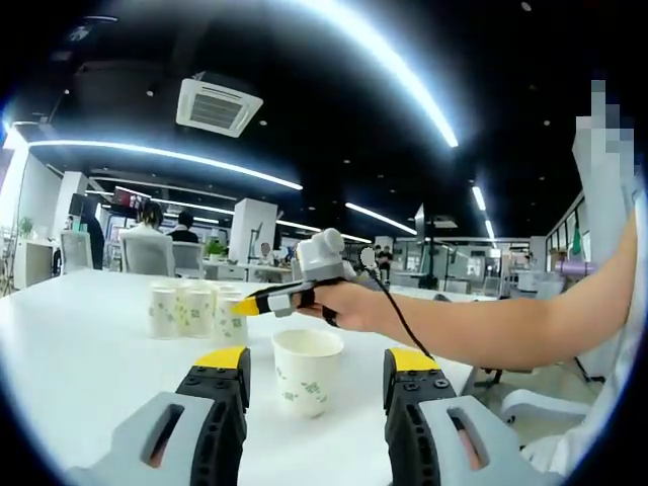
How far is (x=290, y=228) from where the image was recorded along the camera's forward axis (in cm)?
553.9

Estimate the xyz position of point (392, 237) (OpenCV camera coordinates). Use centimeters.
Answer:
(186.9, -39.7, 545.4)

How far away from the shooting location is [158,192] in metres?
4.52

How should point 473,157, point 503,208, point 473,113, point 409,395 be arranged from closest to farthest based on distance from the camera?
point 409,395 < point 473,113 < point 473,157 < point 503,208

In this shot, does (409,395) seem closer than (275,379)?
Yes

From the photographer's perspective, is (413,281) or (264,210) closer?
(413,281)

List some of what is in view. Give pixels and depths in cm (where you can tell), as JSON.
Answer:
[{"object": "white table", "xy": [71, 344]}, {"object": "single upright paper cup", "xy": [306, 369], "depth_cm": 16.4}]

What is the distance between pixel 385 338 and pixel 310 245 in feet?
0.99

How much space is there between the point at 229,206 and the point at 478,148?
231.31 inches

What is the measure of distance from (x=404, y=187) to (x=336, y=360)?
14.678 feet

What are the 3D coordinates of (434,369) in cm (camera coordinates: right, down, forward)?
(5.0, 5.2, 7.5)

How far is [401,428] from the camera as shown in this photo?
0.169ft

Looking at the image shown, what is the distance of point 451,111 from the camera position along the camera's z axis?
5.968ft

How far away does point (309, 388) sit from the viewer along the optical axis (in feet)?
0.55

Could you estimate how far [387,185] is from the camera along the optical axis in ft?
13.48

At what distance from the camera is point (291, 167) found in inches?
151.95

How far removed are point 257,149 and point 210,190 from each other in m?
2.44

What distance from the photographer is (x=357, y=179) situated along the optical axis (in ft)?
13.36
